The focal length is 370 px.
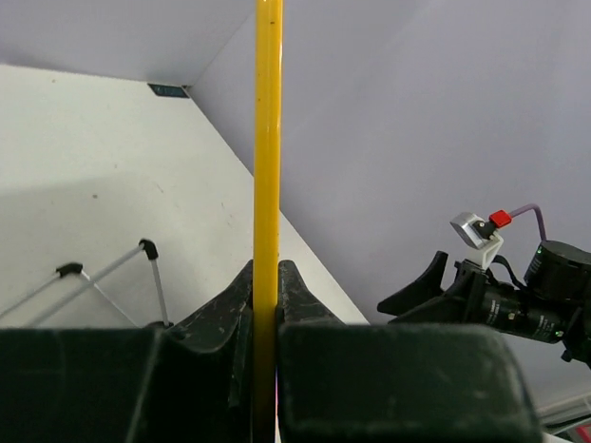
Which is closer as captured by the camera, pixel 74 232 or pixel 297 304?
pixel 297 304

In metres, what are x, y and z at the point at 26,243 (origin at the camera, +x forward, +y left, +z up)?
(0.366, 0.273, -0.023)

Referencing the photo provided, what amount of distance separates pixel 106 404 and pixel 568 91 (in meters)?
0.808

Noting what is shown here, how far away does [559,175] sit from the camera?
0.674 meters

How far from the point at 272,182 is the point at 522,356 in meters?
0.887

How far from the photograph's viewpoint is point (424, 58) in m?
0.702

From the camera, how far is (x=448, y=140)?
0.720 metres

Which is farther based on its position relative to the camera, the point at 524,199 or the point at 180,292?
the point at 524,199

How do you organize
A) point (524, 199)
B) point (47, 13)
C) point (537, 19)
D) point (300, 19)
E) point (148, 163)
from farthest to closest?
point (300, 19) > point (524, 199) > point (537, 19) > point (148, 163) > point (47, 13)

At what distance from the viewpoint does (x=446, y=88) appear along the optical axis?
70.1 cm

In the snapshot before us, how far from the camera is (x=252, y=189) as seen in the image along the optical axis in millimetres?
789

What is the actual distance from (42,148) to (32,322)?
232 millimetres

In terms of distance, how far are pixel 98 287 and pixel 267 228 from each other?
1.227ft

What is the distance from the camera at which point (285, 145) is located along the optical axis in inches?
32.66

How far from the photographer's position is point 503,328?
17.41 inches

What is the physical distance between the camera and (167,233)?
1.724 feet

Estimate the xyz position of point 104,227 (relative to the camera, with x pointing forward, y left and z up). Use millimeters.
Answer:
(450, 234, -8)

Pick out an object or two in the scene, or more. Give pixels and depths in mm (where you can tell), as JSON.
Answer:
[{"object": "narrow glossy yellow strip", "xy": [267, 136], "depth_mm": 91}, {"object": "thin wire stand", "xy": [108, 268]}]
